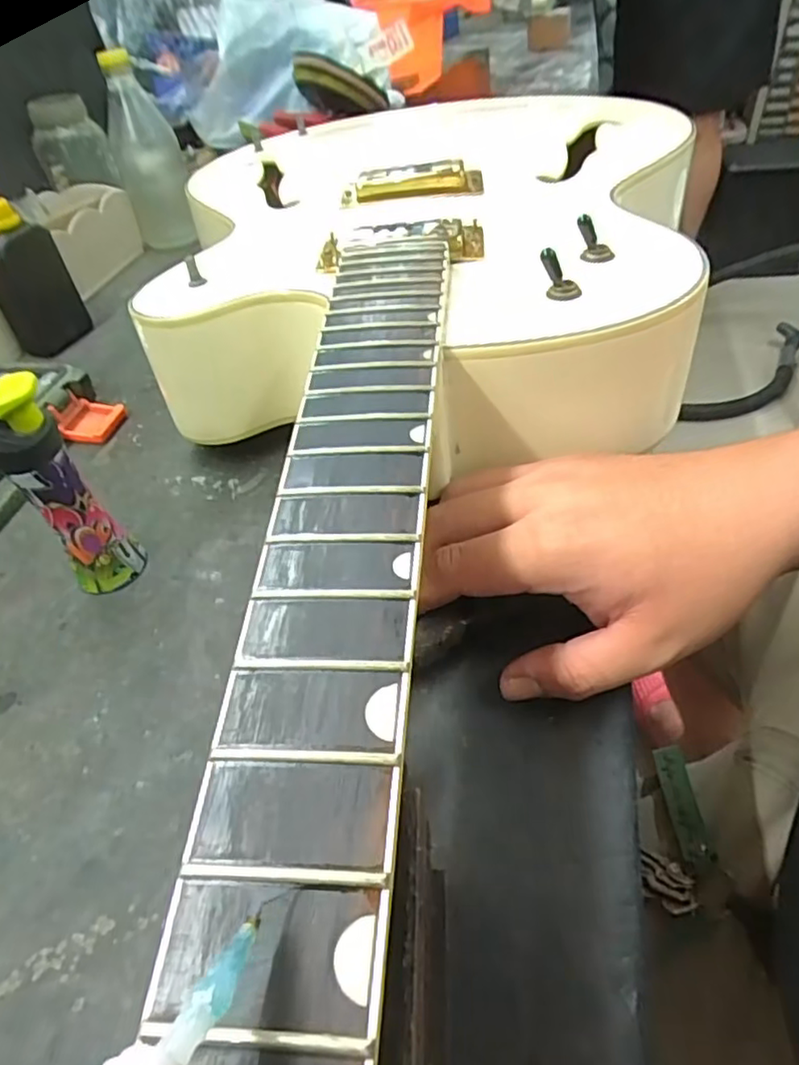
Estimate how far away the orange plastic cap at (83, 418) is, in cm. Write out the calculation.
Edge pixels: (48, 408), (121, 426)
True size ≈ 5.4 cm
Size in the image = √((121 - 48)² + (426 - 408)²) = 75 px
Focal length ≈ 630 px
Depth = focal length · true size / size in the image = 630 · 5.4 / 75 = 45.4 cm
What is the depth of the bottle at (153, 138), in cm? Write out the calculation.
Edge pixels: (112, 48), (180, 249)
True size ≈ 22.2 cm
Size in the image = √((180 - 112)² + (249 - 48)²) = 212 px
Depth = focal length · true size / size in the image = 630 · 22.2 / 212 = 66.0 cm
